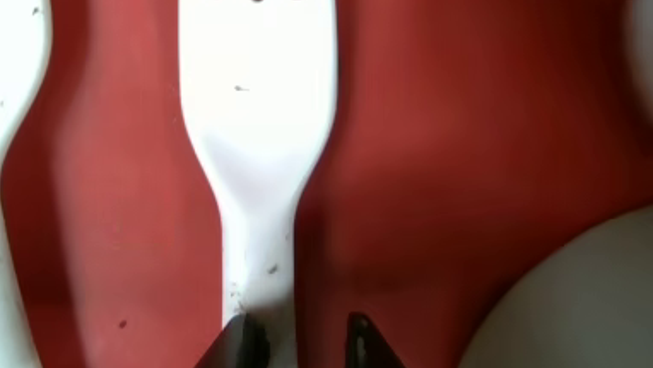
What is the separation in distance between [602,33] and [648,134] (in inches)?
0.85

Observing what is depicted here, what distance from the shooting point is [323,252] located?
106 millimetres

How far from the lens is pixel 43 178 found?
9.6 centimetres

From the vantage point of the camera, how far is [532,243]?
0.108 metres

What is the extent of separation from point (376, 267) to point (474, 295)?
2.1 centimetres

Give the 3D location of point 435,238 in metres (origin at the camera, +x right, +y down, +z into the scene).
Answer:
(0.020, 0.010, 0.106)

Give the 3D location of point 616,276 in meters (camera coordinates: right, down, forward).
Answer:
(0.045, 0.014, 0.089)

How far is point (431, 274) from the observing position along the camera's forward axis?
0.358ft

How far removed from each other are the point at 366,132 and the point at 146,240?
4.5 cm

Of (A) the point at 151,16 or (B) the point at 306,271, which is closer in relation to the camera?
(A) the point at 151,16

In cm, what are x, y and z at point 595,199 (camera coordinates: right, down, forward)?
(5.0, 0.3, 10.6)

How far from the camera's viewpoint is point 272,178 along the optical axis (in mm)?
96

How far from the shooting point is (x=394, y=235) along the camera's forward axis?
10.5cm

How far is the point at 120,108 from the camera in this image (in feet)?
0.302

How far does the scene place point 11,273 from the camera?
9.6 cm

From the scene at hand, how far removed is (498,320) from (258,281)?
44 millimetres

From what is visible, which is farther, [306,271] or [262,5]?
[306,271]

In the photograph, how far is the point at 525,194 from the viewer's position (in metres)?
0.104

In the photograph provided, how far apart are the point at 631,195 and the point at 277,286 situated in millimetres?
68

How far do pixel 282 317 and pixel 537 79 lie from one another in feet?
0.206
